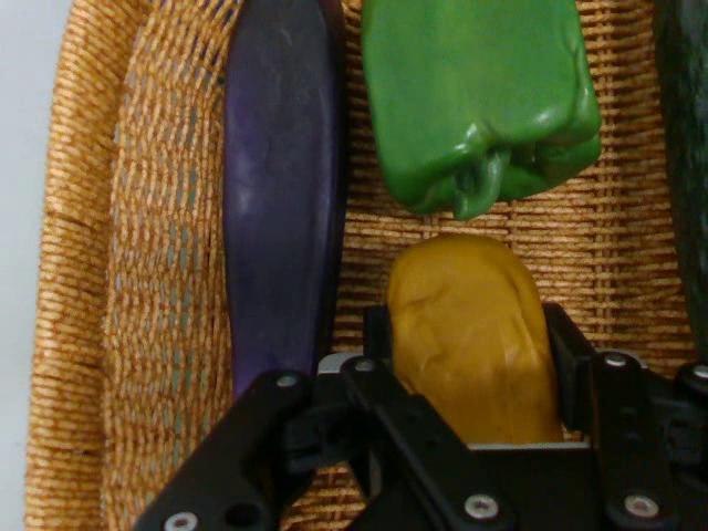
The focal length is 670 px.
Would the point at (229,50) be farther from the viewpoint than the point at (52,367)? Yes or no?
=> Yes
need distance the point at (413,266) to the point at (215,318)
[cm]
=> 7.3
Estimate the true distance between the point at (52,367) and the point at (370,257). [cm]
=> 10.5
